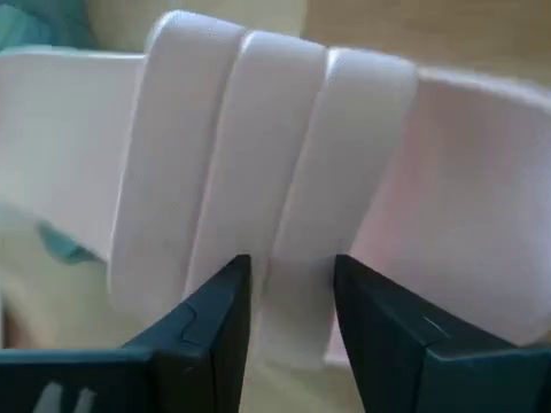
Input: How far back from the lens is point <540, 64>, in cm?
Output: Roughly 11.6 cm.
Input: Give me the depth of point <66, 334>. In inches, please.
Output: Roughly 10.0 in.
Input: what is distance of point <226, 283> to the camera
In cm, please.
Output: Roughly 8.3 cm.
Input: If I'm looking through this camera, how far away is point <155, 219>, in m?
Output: Roughly 0.107 m.
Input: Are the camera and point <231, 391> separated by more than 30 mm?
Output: Yes.
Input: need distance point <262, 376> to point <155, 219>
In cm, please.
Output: Roughly 9.6 cm.
